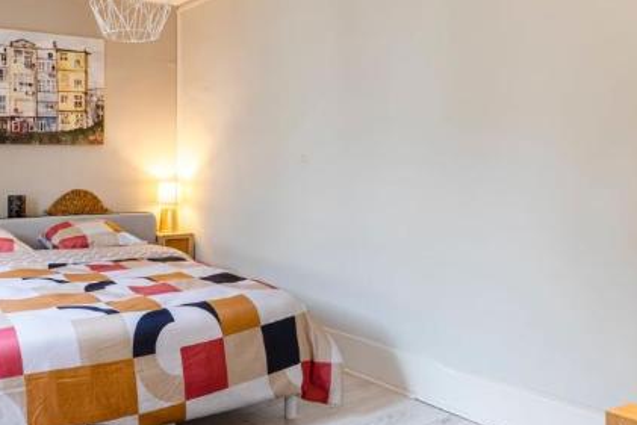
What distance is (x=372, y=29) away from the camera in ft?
10.6

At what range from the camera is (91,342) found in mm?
2152

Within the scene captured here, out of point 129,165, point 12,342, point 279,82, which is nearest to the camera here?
point 12,342

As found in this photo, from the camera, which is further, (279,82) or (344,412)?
(279,82)

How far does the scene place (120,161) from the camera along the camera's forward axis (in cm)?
453

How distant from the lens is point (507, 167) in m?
2.76

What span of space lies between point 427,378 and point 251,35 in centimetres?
239

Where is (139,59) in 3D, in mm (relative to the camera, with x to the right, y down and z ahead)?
(-1416, -1207, 4542)

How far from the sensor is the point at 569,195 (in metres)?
2.58

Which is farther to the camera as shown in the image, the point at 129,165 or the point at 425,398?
the point at 129,165

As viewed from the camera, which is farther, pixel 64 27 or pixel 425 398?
pixel 64 27

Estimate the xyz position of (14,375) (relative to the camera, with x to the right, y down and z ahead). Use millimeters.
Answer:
(-1038, 553, 1960)

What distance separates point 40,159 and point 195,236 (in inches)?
52.4

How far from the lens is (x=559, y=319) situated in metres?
2.64

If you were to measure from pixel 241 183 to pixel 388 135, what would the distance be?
137 cm

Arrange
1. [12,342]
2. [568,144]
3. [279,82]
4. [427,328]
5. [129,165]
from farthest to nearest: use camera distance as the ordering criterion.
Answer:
1. [129,165]
2. [279,82]
3. [427,328]
4. [568,144]
5. [12,342]

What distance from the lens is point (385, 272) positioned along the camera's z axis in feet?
10.8

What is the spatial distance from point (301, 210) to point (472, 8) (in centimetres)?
153

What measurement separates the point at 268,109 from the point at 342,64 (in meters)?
0.72

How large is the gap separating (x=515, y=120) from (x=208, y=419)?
1.89 metres

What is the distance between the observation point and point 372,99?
3.28 meters

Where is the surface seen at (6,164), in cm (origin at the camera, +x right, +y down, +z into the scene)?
(-221, -34, 399)

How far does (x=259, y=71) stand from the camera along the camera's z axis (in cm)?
399
